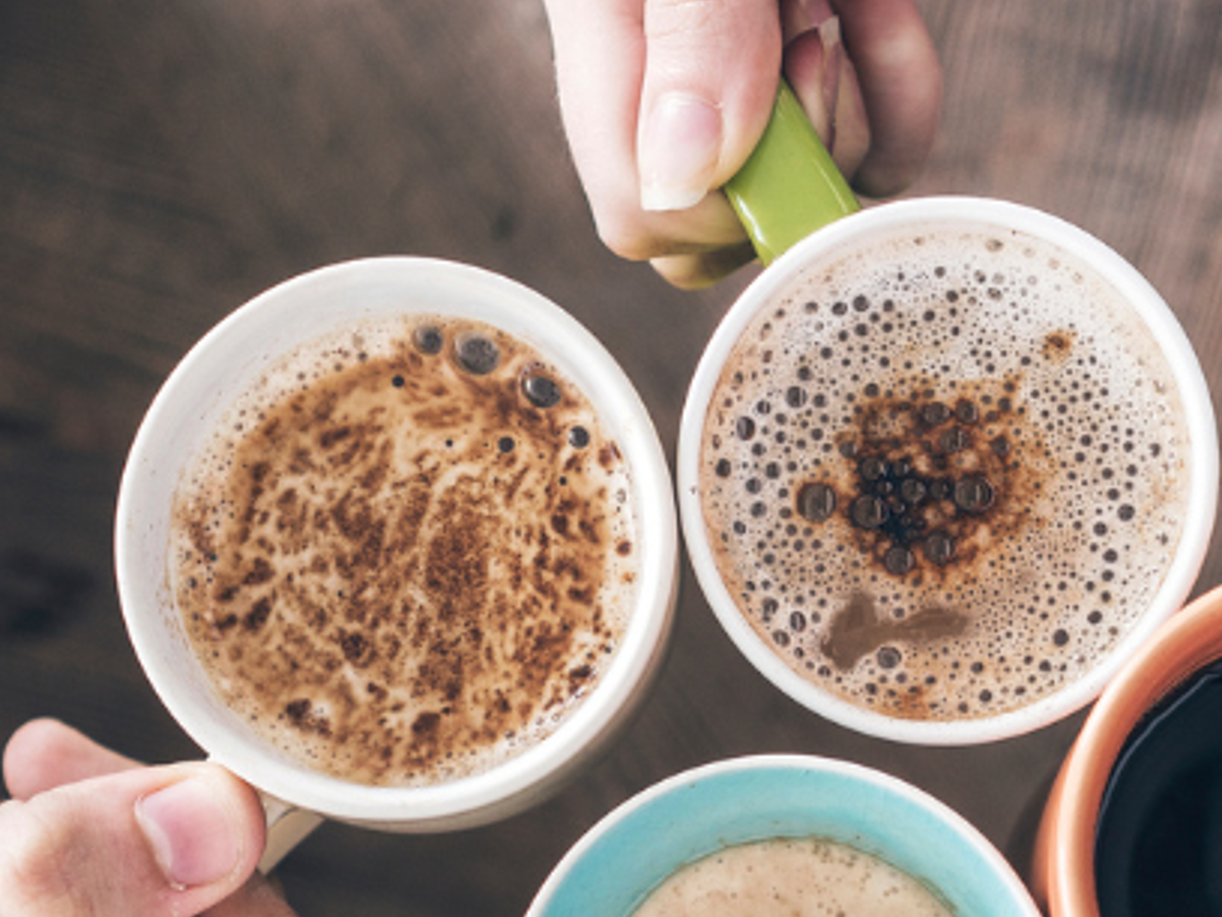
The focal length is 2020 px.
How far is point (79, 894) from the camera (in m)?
0.30
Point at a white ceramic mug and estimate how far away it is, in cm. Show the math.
Position in the image: (262, 361)
Edges: (339, 265), (429, 828)
Apparent span = √((429 − 339)² + (828 − 265)²) = 570 px
Real span ≈ 9.0 cm
Depth = focal length × real span ÷ apparent span = 2020 × 9.0 ÷ 570 = 31.9 cm
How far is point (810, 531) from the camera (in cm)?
33.0
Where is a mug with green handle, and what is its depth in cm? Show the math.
Position in the image: (822, 244)
Edges: (762, 130), (1100, 690)
Apparent span = √((1100 − 762)² + (690 − 130)²) = 654 px
Real span ≈ 10.2 cm
Depth = focal length × real span ÷ apparent span = 2020 × 10.2 ÷ 654 = 31.5 cm
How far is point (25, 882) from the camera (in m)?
0.30
